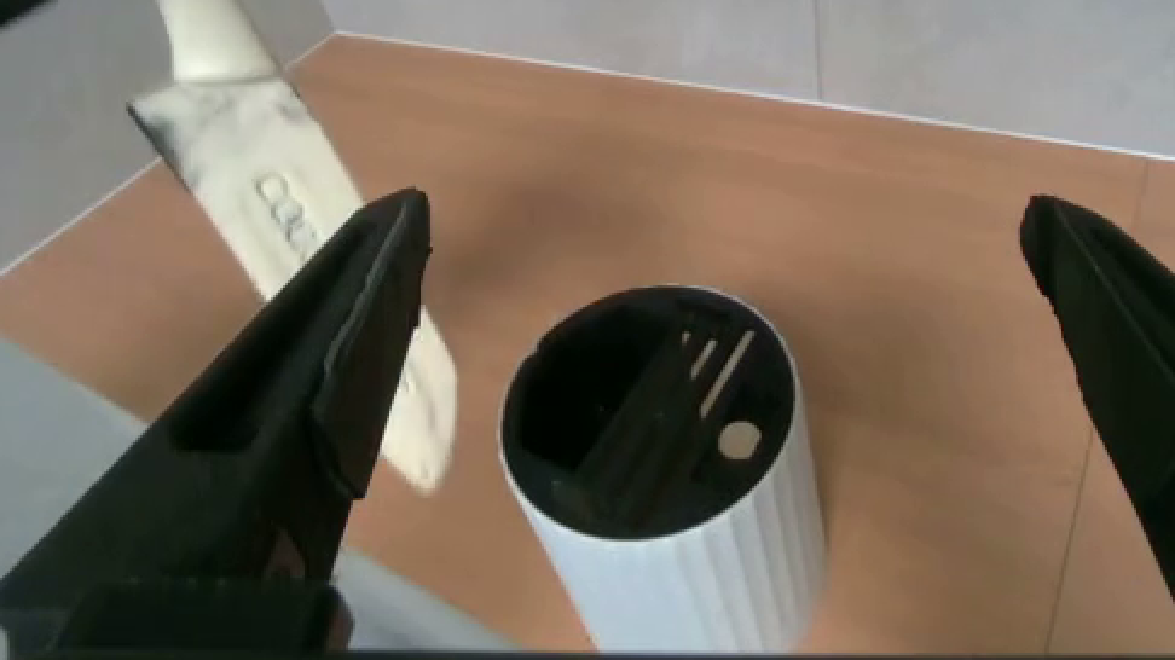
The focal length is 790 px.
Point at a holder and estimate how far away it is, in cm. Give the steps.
Pixel: (675, 491)
Edges: (518, 497), (810, 456)
Apparent size = sqrt((810 - 518)**2 + (497 - 456)**2) = 295 px
Physical size ~ 13.8 cm
Distance from the camera = focal length * physical size / apparent size = 790 * 13.8 / 295 = 37.0 cm
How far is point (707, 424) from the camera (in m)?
0.375
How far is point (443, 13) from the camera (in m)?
1.111
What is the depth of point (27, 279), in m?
0.941
